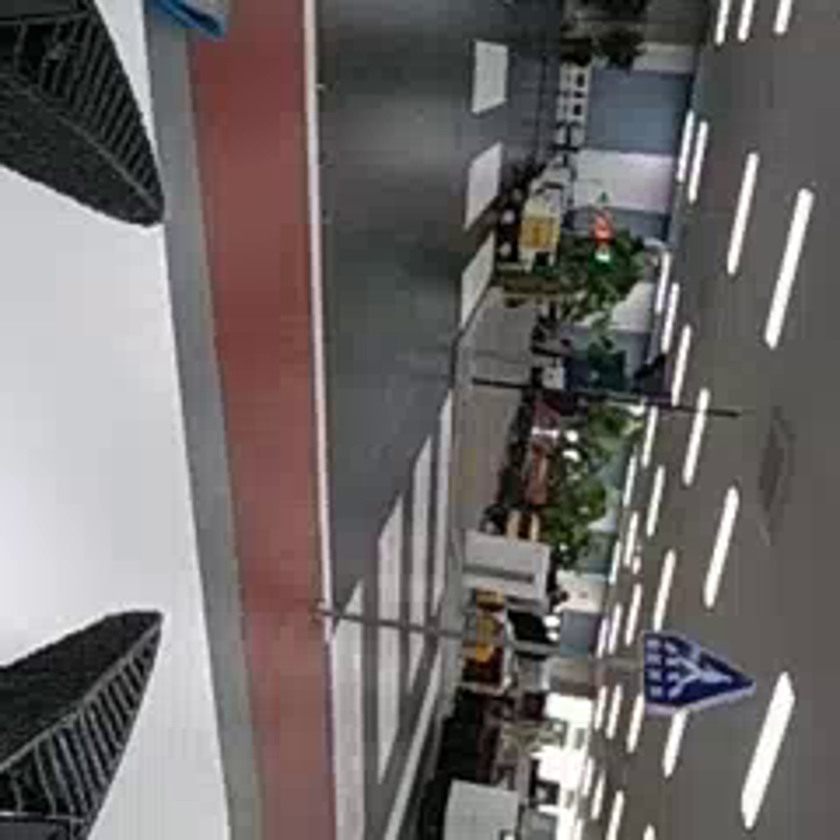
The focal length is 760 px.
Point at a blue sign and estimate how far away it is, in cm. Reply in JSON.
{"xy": [691, 680], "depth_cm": 328.1}
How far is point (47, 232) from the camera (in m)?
0.381
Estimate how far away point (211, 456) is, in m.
2.454
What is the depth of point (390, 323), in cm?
453.4
